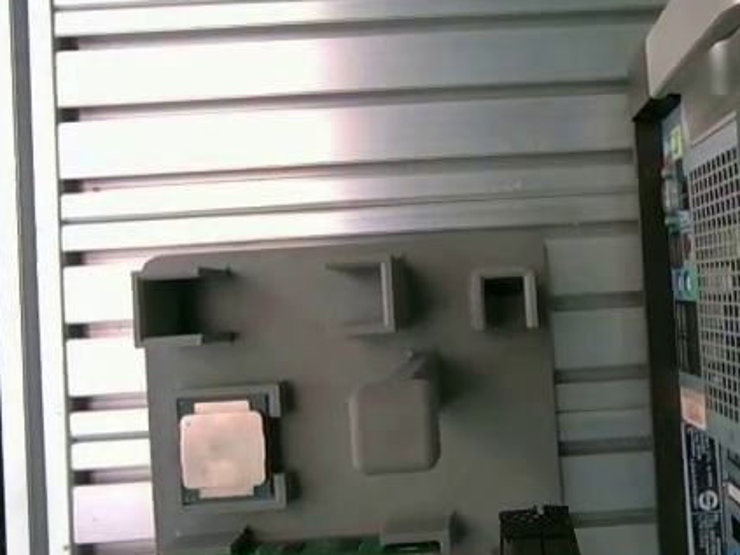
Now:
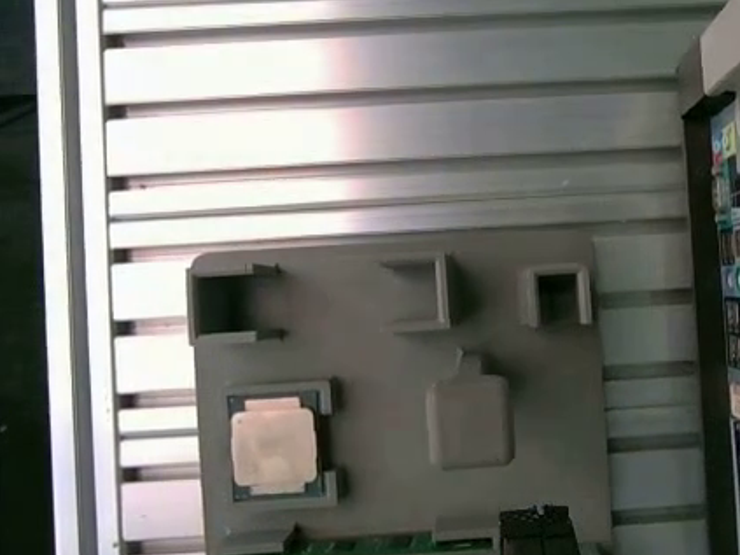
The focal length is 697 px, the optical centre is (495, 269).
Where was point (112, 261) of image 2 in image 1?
[65, 264]
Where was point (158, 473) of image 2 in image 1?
[110, 476]
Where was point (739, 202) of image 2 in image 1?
[685, 204]
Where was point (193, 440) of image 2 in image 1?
[144, 443]
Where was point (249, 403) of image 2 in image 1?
[198, 406]
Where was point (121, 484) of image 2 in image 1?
[73, 486]
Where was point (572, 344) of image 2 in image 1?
[524, 346]
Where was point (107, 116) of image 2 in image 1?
[60, 119]
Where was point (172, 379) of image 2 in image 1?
[125, 381]
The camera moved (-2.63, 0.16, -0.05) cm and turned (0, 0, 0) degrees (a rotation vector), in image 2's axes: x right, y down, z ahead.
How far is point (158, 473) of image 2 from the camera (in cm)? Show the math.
Match in image 1: (110, 476)
Lens distortion: small
Without the rotation = (110, 476) rotated by (0, 0, 0) degrees = (110, 476)
Parallax in x = 110 - 158 = -48 px
Pixels from centre = 110 - 495 = -385 px
Depth = (focal length * move right - pixels from centre * move ahead) / parallax = (697 * (-2.63) - (-385) * (-0.05)) / (-48) = (-1833.11 - 19.25) / (-48) = -1852.36 / (-48) = 38.6 cm
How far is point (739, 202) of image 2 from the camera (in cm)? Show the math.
Match in image 1: (685, 204)
Lens distortion: small
Without the rotation = (685, 204) rotated by (0, 0, 0) degrees = (685, 204)
Parallax in x = 685 - 739 = -54 px
Pixels from centre = 685 - 495 = 190 px
Depth = (focal length * move right - pixels from centre * move ahead) / parallax = (697 * (-2.63) - 190 * (-0.05)) / (-54) = (-1833.11 - (-9.5)) / (-54) = -1823.61 / (-54) = 33.8 cm
